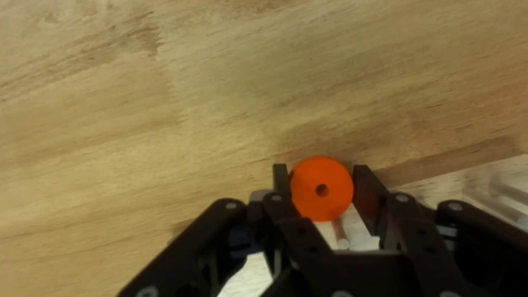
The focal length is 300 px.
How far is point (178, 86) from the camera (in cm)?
18.8
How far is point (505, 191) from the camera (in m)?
0.16
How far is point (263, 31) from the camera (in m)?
0.18
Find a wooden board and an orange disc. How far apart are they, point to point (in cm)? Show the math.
Wooden board: at (167, 94), depth ≈ 19.0 cm
Orange disc: at (321, 185), depth ≈ 16.9 cm
Gap across the image ≈ 10.8 cm
Depth gap = 19.0 - 16.9 = 2.1 cm
Distance = sqrt(gap across the image^2 + depth gap^2) = sqrt(10.8^2 + 2.1^2) = 11.0 cm
